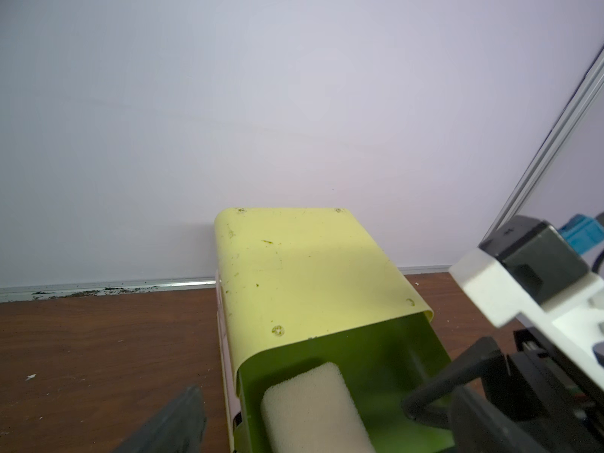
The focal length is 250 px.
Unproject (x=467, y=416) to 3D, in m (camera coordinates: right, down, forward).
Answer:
(0.051, 0.055, 0.070)

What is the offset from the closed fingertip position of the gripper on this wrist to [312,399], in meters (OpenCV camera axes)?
(0.000, 0.074, 0.105)

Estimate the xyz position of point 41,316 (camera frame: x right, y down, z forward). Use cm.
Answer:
(-40.3, 13.1, 42.4)

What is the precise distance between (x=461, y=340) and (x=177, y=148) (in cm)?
63.5

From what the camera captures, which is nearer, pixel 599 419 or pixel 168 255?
pixel 599 419

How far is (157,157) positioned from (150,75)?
10.2cm

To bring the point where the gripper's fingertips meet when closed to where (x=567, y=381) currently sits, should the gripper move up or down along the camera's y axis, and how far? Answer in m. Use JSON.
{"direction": "down", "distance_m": 0.018}

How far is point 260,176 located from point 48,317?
387 millimetres

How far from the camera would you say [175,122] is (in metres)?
0.389

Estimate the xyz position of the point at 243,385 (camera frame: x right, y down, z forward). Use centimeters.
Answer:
(-4.6, 11.8, 19.8)

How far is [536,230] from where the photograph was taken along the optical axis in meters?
0.101

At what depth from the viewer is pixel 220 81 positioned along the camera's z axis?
37.6 centimetres

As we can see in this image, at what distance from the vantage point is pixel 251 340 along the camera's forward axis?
188mm

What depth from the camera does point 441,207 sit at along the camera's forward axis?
59.7 cm

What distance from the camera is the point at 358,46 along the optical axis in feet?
1.274

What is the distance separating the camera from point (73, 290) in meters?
0.468

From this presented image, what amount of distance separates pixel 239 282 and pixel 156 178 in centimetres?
27.9

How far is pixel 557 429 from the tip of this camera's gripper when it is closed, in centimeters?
10.9

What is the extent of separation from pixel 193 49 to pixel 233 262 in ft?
0.897

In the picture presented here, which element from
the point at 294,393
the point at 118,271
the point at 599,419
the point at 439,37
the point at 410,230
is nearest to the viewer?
the point at 599,419

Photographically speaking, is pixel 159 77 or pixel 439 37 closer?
pixel 159 77

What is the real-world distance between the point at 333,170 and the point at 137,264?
1.292 ft

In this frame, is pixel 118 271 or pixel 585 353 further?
pixel 118 271

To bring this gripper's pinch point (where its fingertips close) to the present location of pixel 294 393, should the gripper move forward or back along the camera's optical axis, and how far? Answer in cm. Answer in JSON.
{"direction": "forward", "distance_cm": 10.5}

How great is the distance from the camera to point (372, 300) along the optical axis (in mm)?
235

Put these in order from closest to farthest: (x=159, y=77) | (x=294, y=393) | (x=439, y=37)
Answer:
(x=294, y=393) → (x=159, y=77) → (x=439, y=37)

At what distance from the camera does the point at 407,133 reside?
0.477m
